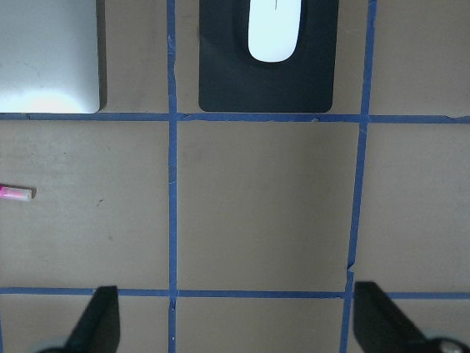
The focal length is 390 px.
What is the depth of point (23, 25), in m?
0.46
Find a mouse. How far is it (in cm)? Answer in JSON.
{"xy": [275, 11], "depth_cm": 44.3}
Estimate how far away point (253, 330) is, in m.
0.54
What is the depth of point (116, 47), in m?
0.47
